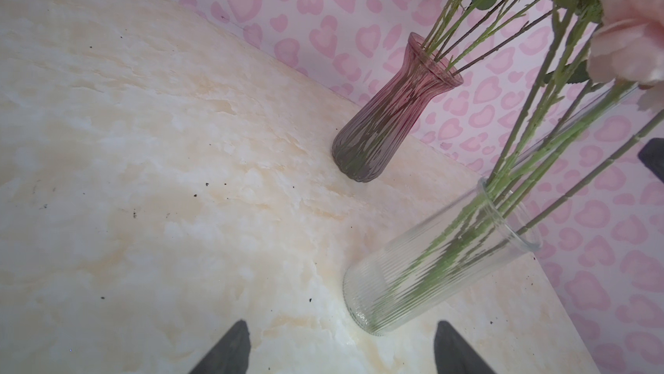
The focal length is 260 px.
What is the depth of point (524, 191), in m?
0.221
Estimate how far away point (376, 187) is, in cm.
48.9
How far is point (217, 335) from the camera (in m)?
0.227
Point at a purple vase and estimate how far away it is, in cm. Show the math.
Pixel: (396, 116)
Opposite edges: (338, 167), (434, 61)
Apparent size = √((434 − 338)² + (167 − 61)²) = 143 px
Physical size ≈ 20.9 cm
Depth = focal length × physical size / apparent size = 260 × 20.9 / 143 = 38.0 cm
